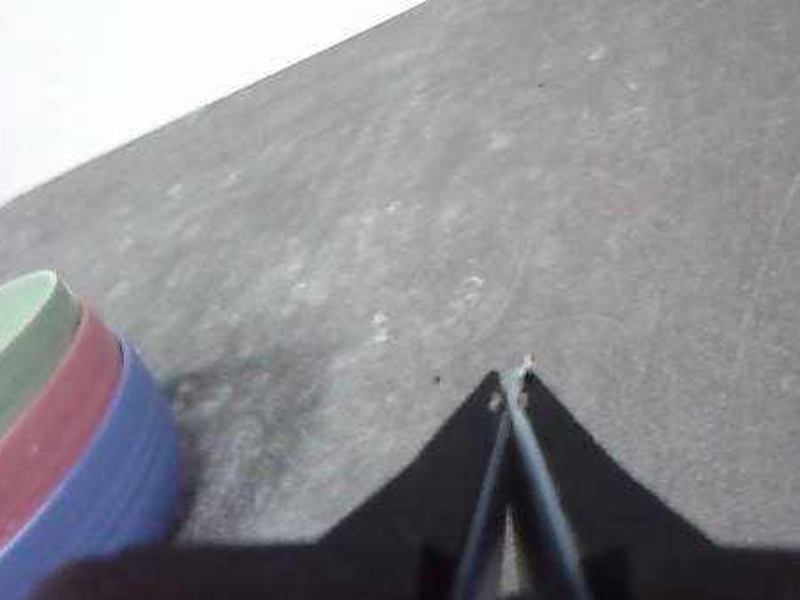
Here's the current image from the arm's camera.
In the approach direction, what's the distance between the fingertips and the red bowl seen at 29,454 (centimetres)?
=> Around 10.9 centimeters forward.
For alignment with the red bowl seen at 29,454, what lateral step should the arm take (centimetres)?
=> 16.1 centimeters to the left, roughly.
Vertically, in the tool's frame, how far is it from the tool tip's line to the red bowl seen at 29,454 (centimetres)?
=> 9.3 centimeters down relative to the gripper axis.
